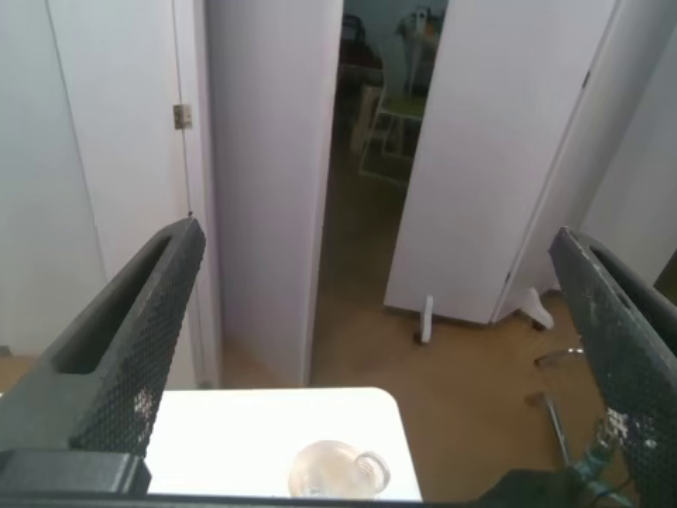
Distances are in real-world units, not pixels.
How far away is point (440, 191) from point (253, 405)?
1038mm

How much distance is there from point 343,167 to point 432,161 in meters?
1.366

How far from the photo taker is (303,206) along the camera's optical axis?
1.065 meters

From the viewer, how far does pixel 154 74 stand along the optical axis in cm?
78.6

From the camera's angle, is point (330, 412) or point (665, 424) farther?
point (330, 412)

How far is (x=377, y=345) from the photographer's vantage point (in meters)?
1.566

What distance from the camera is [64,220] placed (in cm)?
116.5

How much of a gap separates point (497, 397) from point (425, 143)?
0.818m

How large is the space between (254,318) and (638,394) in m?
1.297

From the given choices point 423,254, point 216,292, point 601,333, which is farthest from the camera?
point 423,254

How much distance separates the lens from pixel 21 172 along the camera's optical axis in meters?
1.086

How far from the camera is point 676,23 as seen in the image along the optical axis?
132.5 centimetres

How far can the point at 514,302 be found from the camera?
168.9 cm

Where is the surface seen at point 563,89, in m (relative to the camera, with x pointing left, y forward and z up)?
(-0.589, 1.195, 0.430)

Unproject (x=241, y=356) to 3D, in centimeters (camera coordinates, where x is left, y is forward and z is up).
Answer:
(30.5, 144.6, -32.4)

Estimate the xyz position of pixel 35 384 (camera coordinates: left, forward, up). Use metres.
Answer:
(0.049, 0.073, -0.021)

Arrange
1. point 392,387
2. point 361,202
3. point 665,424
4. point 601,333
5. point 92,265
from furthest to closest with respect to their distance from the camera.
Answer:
point 361,202 > point 392,387 > point 92,265 > point 601,333 > point 665,424

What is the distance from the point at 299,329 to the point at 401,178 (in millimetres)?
1599

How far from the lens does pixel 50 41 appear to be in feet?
3.049

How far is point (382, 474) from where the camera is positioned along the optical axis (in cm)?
36.5

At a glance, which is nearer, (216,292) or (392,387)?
(216,292)

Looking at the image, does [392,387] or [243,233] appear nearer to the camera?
[243,233]

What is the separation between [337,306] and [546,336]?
781mm
